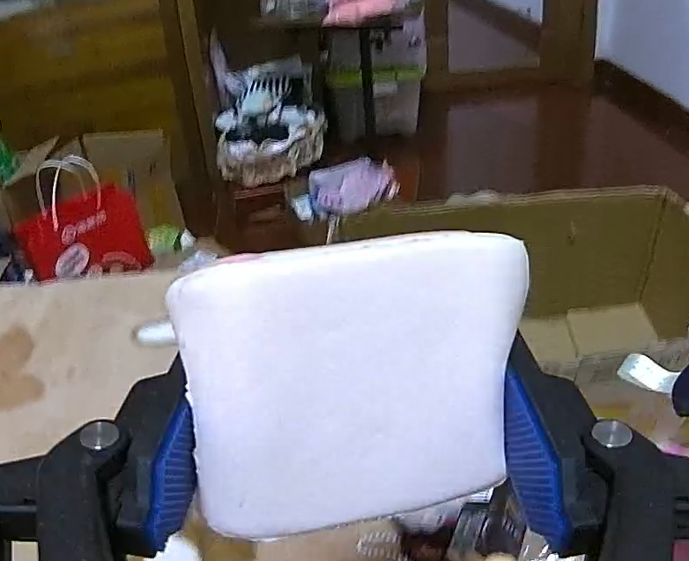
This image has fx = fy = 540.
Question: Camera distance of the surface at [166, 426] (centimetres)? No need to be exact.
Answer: Approximately 9cm.

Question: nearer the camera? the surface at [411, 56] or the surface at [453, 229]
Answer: The closer one is the surface at [453, 229].

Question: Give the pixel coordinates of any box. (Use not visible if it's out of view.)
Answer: [593, 241]

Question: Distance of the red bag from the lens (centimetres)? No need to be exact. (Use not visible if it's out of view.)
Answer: About 91cm.

